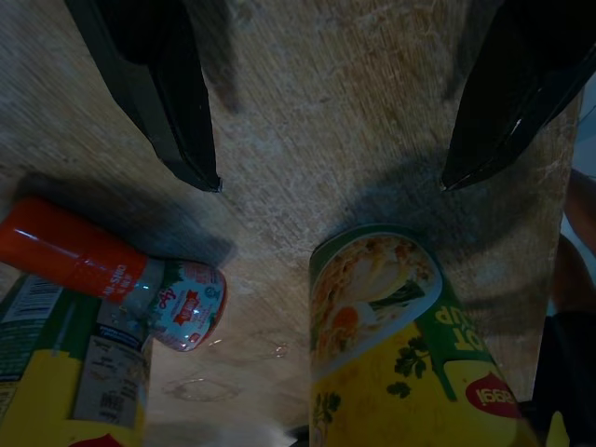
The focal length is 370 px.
Find which of point [469, 367] and point [221, 289] lies farther from the camera.

point [221, 289]

In this picture, how far from the camera is point [130, 429] (inches)? Round it. Just the number.

6

Camera distance of point [92, 412] (inches)? Round it. Just the number.

6

What is the distance between the camera and point [132, 244] (inches)? Round it. Just the number.

7

Compute the depth of point [382, 16] in camera coordinates. Use inches. Round it. Just the number.

4

Measure how far point [485, 215] and point [221, 289] are from each other. Use inches. Round it. Just the number.

6

depth from camera for point [485, 215]
Use inches. Round it. Just the number.

7

What is the Euclidean distance between point [132, 244] and point [130, 429] (inches)? Round it. Just the number.

3

